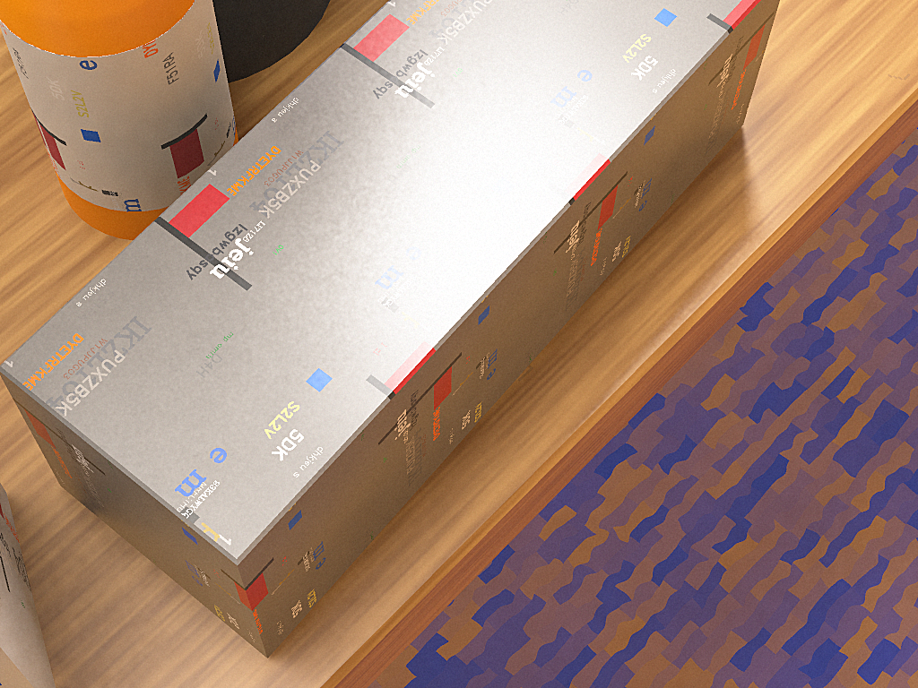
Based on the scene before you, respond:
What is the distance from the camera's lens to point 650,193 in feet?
1.35

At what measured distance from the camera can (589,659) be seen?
3.491ft

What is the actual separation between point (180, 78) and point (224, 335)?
0.242 feet

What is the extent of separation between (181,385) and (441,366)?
0.188 feet

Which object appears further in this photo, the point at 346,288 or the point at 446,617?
the point at 446,617

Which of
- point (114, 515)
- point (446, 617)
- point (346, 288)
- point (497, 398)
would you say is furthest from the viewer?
point (446, 617)

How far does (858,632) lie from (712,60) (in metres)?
0.77

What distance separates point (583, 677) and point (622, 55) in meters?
0.74

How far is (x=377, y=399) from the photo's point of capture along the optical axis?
337 millimetres

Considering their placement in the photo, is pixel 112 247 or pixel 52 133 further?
pixel 112 247

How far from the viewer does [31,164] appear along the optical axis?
0.44 m

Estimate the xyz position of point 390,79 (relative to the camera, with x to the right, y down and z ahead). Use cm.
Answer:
(-1.6, -6.2, 37.5)

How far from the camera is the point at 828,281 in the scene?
3.939 ft

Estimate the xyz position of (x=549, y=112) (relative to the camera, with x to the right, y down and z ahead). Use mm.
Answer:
(21, -54, 372)

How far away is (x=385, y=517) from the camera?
0.39m

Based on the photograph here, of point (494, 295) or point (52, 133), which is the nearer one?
point (494, 295)

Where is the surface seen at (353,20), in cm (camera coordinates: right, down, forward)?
(-3.1, -9.5, 46.8)

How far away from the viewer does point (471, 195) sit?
361 mm

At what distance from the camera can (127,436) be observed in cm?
33.2

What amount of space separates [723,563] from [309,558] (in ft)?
2.55

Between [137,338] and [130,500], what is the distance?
3.6 centimetres

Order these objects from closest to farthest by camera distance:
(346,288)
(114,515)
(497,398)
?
(346,288)
(114,515)
(497,398)

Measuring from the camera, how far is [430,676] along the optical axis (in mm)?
1057
